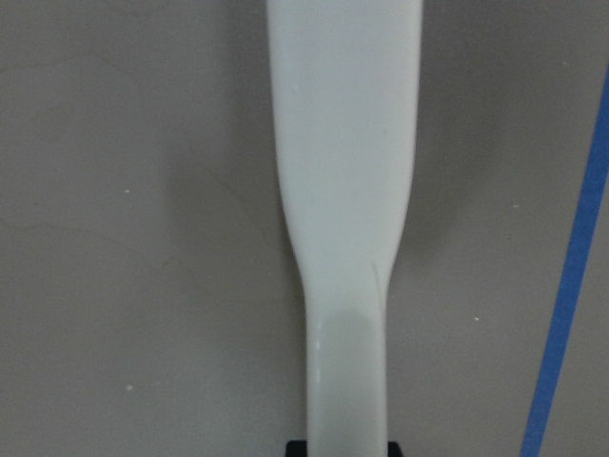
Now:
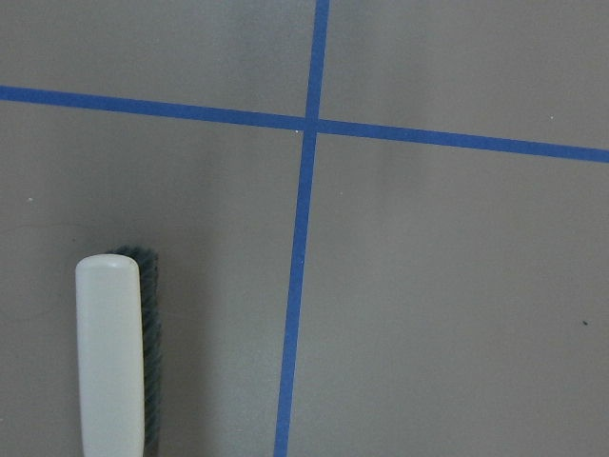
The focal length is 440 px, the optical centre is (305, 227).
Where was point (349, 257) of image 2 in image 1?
out of view
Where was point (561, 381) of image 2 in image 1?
out of view
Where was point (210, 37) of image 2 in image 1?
out of view
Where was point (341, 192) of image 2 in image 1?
out of view
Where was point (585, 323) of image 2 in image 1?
out of view
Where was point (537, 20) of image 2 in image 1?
out of view
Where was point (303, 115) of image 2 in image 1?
out of view
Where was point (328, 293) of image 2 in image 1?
out of view
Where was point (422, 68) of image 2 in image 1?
out of view
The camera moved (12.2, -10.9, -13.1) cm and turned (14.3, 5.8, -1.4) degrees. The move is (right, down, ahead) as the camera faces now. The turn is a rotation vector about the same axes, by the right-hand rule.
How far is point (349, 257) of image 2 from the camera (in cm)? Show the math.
Match in image 1: out of view, so can't triangulate
Depth ≈ 33.2 cm
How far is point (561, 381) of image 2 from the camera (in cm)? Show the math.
Match in image 1: out of view, so can't triangulate
Depth ≈ 34.7 cm
